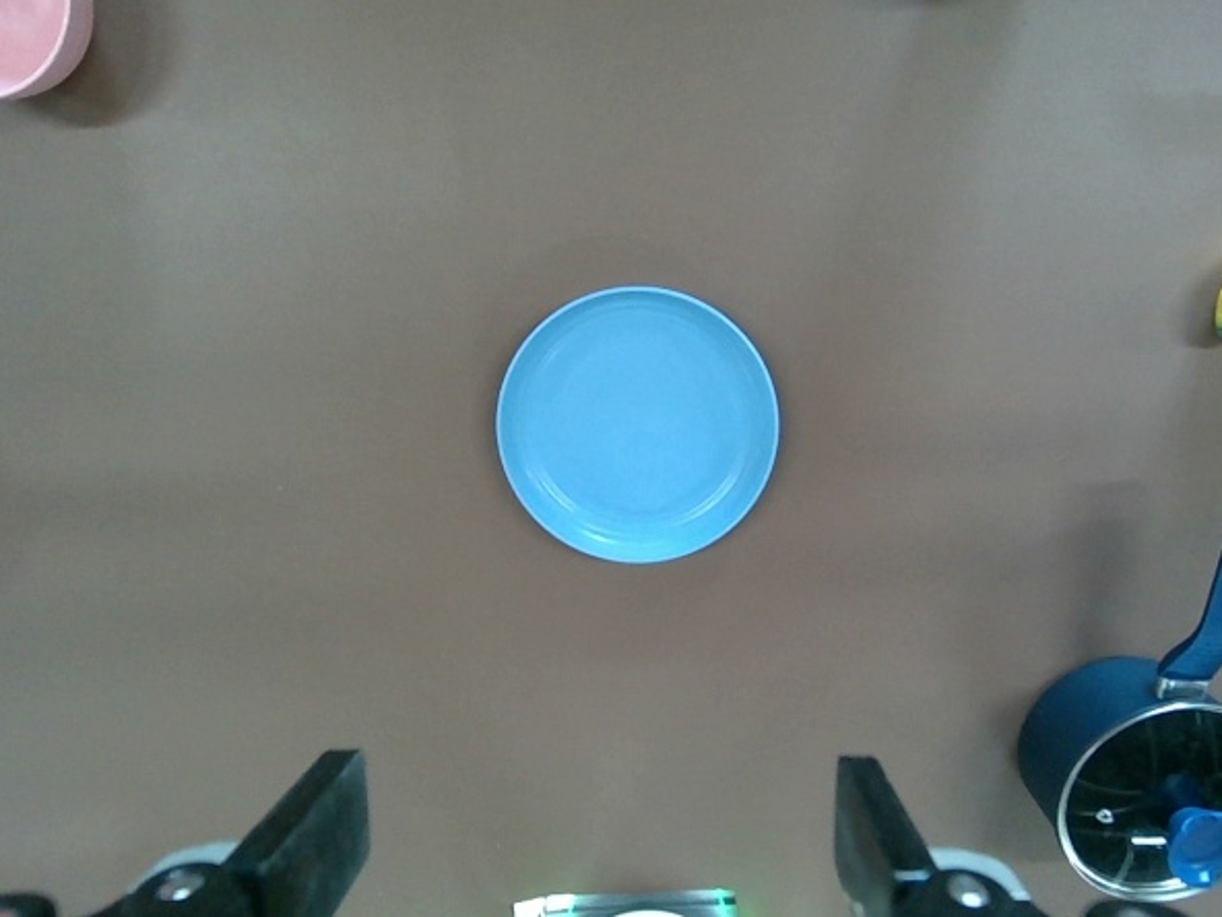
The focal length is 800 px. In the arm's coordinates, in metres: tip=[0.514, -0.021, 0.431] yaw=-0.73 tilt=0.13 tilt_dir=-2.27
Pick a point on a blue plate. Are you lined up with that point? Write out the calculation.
Blue plate: pixel (640, 414)
Going straight down, the gripper lands at: (638, 421)
Error right in the picture ~ 0.002 m
Error up in the picture ~ 0.006 m
Picture right, in the arm's axes = (cos(yaw), sin(yaw)) = (cos(-0.73), sin(-0.73)) = (0.745, -0.667)
Picture up, in the arm's axes = (-sin(yaw), cos(yaw)) = (0.667, 0.745)
Move = error right * picture right + error up * picture up = 0.002 * (0.745, -0.667) + 0.006 * (0.667, 0.745) = (0.005, 0.003) m
Target = tip + move = (0.514, -0.021) + (0.005, 0.003) = (0.519, -0.018) m
Distance to move = sqrt(0.005**2 + 0.003**2) = 0.006 m
Lined up (within 0.02 m)? 0.006 < 0.02, so yes
